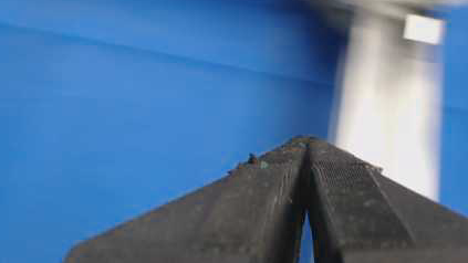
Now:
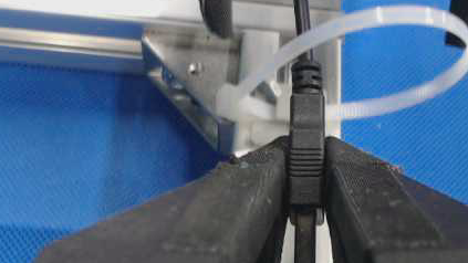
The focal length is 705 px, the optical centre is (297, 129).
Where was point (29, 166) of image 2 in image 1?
[218, 31]
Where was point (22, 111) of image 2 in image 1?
[212, 2]
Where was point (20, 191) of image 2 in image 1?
[214, 44]
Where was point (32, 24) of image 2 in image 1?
out of view
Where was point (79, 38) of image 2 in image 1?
out of view
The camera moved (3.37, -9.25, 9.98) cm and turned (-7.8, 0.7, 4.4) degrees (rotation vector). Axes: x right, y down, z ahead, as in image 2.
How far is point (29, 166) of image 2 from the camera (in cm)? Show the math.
In image 1: (218, 31)
Lens distortion: small
Corrected for the turn = (218, 31) rotated by (7.8, -0.7, -4.4) degrees = (196, -63)
Parallax in y = -63 - 166 = -229 px
Pixels from centre = -63 - 129 = -192 px
Depth = (focal length · move down - pixels from centre · move ahead) / parallax = (705 · (-9.25) - (-192) · 9.98) / (-229) = (-6521.25 - (-1916.16)) / (-229) = -4605.09 / (-229) = 20.1 cm
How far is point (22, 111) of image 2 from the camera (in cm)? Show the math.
In image 1: (212, 2)
Lens distortion: small
Corrected for the turn = (212, 2) rotated by (7.8, -0.7, -4.4) degrees = (187, -93)
Parallax in y = -93 - 111 = -204 px
Pixels from centre = -93 - 129 = -222 px
Depth = (focal length · move down - pixels from centre · move ahead) / parallax = (705 · (-9.25) - (-222) · 9.98) / (-204) = (-6521.25 - (-2215.56)) / (-204) = -4305.69 / (-204) = 21.1 cm
